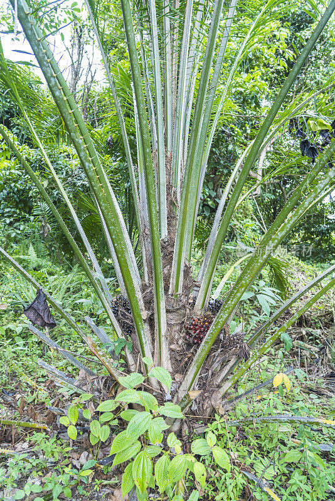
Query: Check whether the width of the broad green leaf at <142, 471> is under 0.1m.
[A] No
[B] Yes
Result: [B] Yes
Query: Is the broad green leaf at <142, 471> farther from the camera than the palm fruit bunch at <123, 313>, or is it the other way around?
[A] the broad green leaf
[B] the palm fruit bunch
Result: [B] the palm fruit bunch
